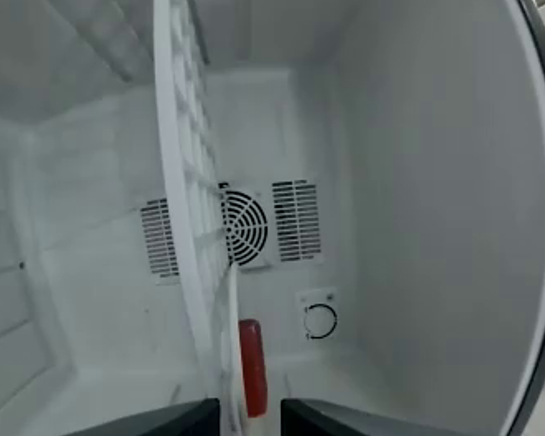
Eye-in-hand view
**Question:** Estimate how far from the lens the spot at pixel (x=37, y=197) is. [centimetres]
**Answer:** 23.9 cm.

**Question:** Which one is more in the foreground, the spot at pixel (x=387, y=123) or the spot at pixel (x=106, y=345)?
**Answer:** The spot at pixel (x=387, y=123), I think.

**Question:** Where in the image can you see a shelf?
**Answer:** (x=179, y=177)

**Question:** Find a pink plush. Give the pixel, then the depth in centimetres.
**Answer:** I can't answer that: there isn't a pink plush in the photo.

